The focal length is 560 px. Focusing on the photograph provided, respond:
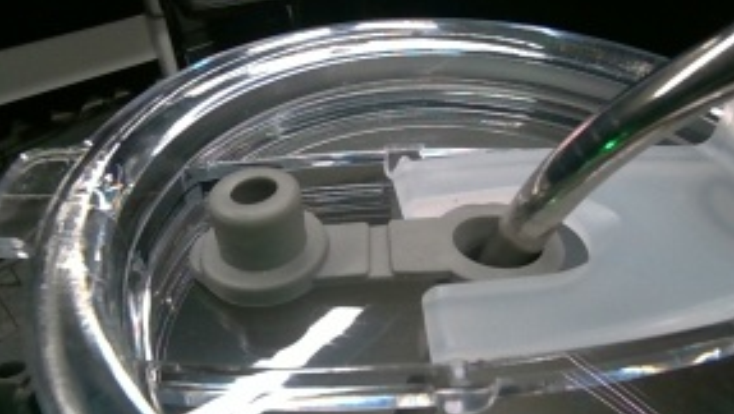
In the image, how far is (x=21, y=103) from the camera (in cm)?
201.6

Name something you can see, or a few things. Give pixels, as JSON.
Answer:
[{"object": "metal straw", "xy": [725, 52]}, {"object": "grey rubber stopper", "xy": [257, 236]}]

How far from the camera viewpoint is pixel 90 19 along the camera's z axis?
6.255ft

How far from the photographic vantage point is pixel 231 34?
7.122ft

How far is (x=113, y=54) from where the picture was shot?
1935 mm

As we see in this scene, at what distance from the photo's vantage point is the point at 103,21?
194.0cm
